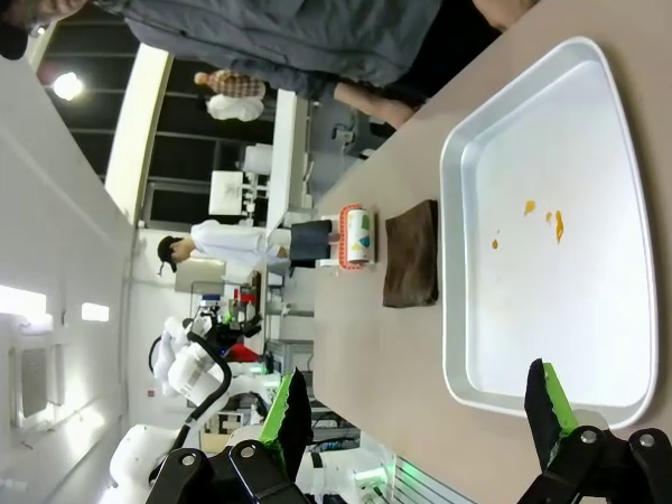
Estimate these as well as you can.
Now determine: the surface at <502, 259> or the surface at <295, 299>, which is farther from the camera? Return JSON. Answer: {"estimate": "surface at <295, 299>"}
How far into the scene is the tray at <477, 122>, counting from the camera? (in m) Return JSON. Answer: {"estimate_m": 0.48}
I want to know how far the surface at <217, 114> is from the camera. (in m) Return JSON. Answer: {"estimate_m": 5.52}
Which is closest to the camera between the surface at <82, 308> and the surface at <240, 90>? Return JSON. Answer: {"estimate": "surface at <82, 308>"}
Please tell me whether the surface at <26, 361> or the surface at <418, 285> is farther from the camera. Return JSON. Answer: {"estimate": "surface at <26, 361>"}
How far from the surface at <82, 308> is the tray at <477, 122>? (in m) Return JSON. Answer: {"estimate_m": 4.19}
